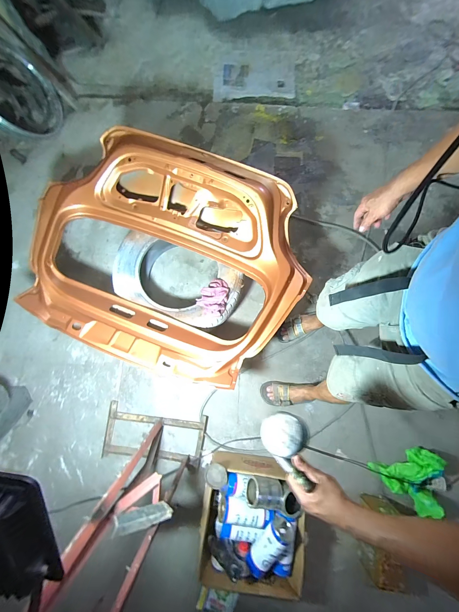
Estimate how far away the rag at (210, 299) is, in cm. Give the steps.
Edges: (223, 280), (205, 314)
True size ≈ 17.4 cm
Size in pixels = √((223 - 205)² + (314 - 280)²) = 38 px
Focal length ≈ 250 px
Depth = focal length · true size / size in pixels = 250 · 17.4 / 38 = 114.5 cm
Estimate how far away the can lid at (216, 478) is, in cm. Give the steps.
Edges: (216, 463), (216, 490)
True size ≈ 10.6 cm
Size in pixels = 490 - 463 = 27 px
Depth = focal length · true size / size in pixels = 250 · 10.6 / 27 = 98.1 cm
